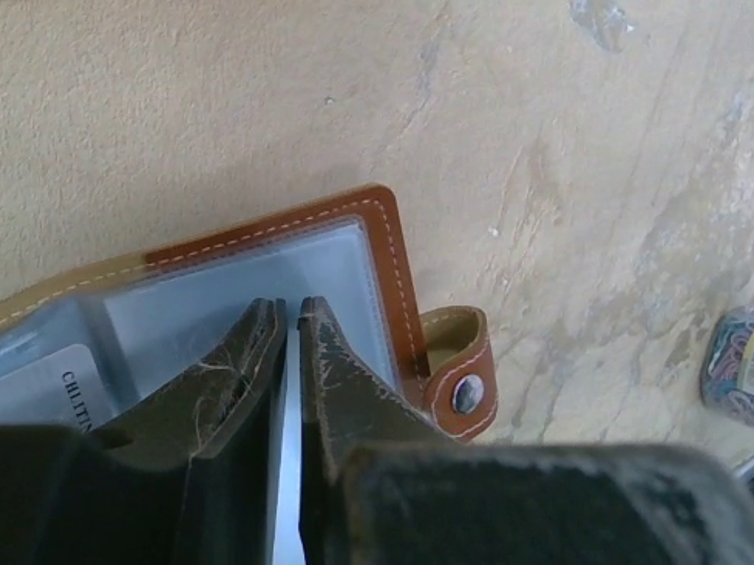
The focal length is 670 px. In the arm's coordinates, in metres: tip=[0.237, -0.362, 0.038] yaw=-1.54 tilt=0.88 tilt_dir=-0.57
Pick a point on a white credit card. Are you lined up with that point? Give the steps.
White credit card: at (50, 391)
Going straight down, the gripper lands at: (239, 287)
Offset right in the picture ≈ -0.049 m
Offset up in the picture ≈ -0.011 m
Picture right, in the arm's axes = (cos(yaw), sin(yaw)) = (cos(-1.54), sin(-1.54)) = (0.031, -1.000)
Picture up, in the arm's axes = (-sin(yaw), cos(yaw)) = (1.000, 0.031)
Move = offset right × picture right + offset up × picture up = -0.049 × (0.031, -1.000) + (-0.011) × (1.000, 0.031) = (-0.013, 0.049) m
New position = tip + move = (0.237, -0.362) + (-0.013, 0.049) = (0.224, -0.313) m
Length of the move = √((-0.013)² + 0.049²) = 0.051 m
Lined up (within 0.02 m)? 0.051 ≥ 0.02, so no
